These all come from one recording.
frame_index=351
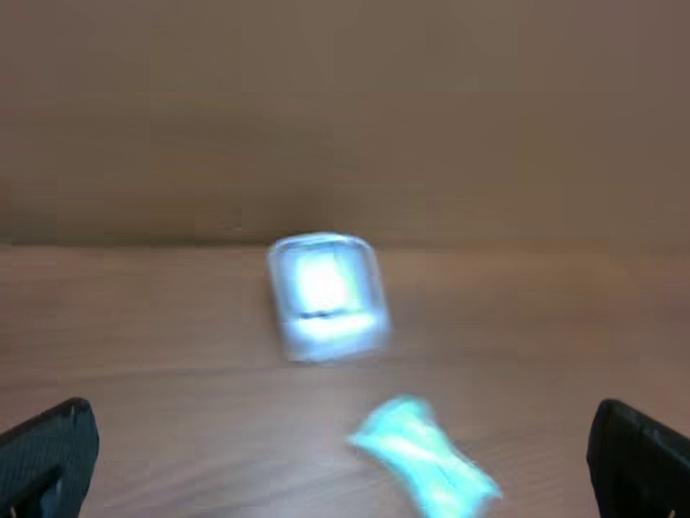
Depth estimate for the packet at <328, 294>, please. Roughly 50.9cm.
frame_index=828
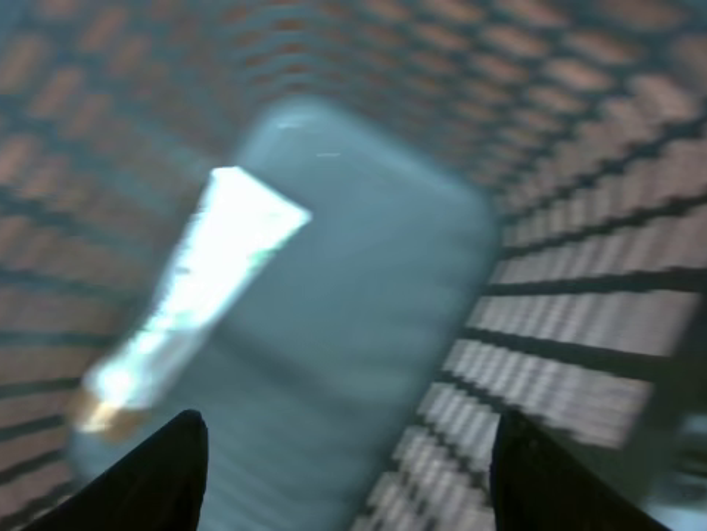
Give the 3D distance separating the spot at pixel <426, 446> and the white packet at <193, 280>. Roughly 19.3cm.
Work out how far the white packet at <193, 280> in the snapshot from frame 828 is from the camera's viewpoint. Roughly 33.8cm.
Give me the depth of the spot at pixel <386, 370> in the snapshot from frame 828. Roughly 37.5cm.
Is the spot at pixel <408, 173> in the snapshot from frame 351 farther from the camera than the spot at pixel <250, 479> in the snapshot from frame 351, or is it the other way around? The spot at pixel <408, 173> in the snapshot from frame 351.
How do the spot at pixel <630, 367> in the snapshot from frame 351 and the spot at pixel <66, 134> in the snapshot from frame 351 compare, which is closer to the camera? The spot at pixel <66, 134> in the snapshot from frame 351.
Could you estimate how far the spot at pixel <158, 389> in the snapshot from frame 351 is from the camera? Roughly 48.7cm.
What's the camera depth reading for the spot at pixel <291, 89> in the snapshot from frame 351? Roughly 42.4cm.
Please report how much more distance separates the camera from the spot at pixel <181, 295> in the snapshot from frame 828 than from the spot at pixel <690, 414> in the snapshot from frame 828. Roughly 19.7cm.
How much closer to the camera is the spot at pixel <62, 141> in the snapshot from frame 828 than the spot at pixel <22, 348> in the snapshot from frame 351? 24.9cm.
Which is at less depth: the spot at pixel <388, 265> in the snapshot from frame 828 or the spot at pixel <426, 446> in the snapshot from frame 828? The spot at pixel <426, 446> in the snapshot from frame 828.
